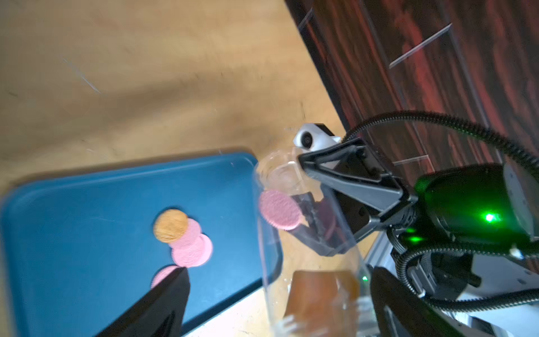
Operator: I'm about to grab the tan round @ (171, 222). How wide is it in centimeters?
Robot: 4.0
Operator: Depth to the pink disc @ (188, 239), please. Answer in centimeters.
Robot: 27.4
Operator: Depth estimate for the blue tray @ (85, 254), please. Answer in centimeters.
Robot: 22.1
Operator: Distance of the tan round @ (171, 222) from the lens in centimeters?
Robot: 26.7
